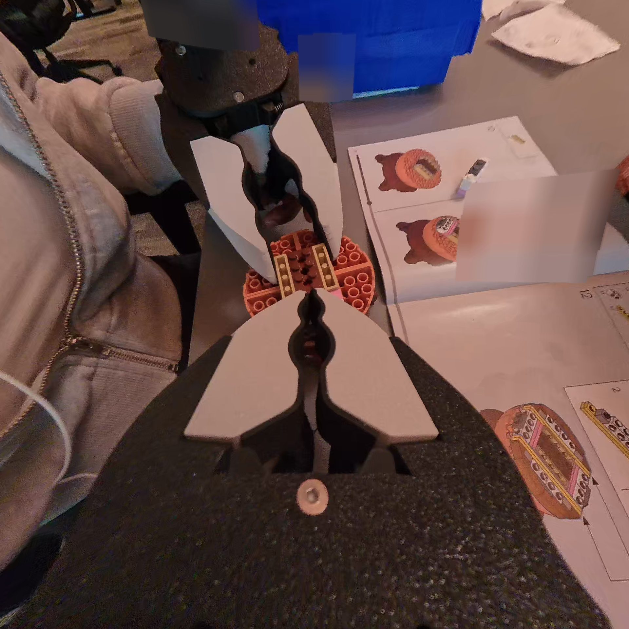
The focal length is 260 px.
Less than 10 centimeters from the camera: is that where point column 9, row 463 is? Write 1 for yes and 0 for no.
0

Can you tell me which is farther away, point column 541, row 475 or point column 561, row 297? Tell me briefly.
It's point column 561, row 297.

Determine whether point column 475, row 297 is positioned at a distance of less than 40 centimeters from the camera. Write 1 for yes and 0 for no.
1

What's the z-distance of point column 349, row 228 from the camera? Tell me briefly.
About 24.4 centimeters from the camera.

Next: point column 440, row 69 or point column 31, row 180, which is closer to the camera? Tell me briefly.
Should be point column 31, row 180.

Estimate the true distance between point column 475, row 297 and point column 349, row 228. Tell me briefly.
Around 12.0 centimeters.

